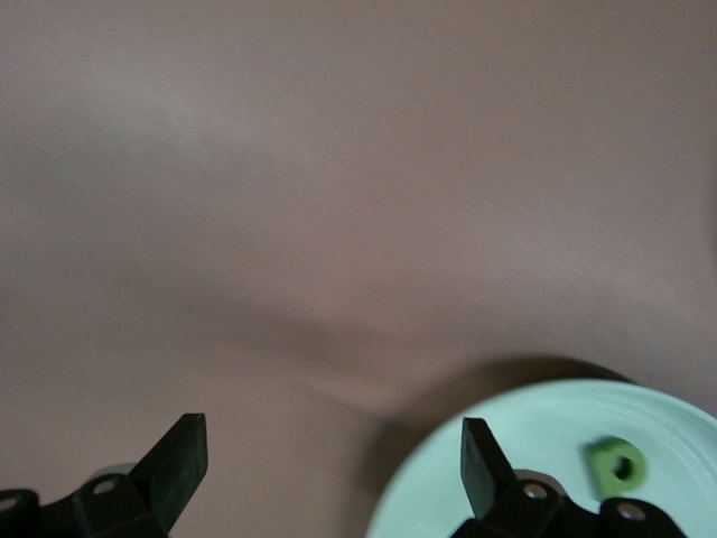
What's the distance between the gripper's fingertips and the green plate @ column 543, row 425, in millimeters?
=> 109 mm.
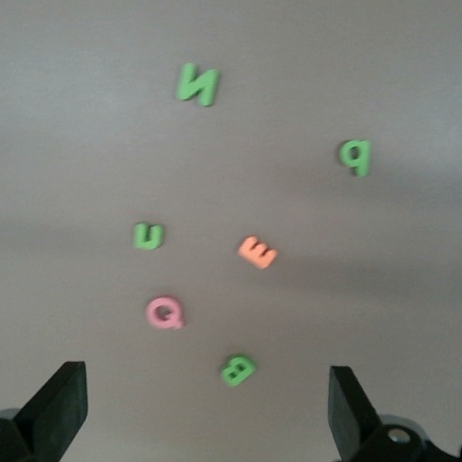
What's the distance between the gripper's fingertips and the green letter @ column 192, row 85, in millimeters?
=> 274 mm.
